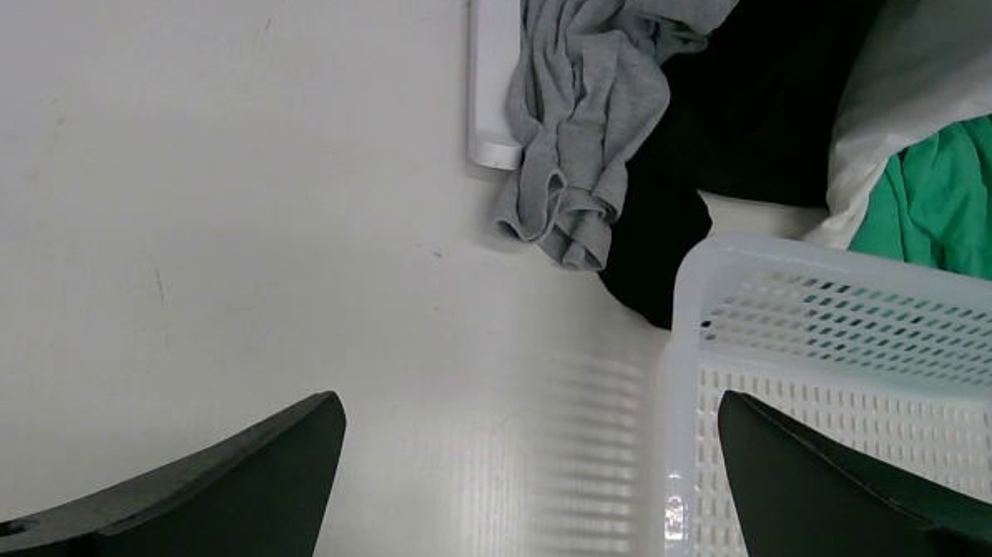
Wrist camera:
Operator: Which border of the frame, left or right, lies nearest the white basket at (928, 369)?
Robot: Right.
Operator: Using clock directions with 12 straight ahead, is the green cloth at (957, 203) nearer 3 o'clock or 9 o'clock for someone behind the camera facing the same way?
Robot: 3 o'clock.
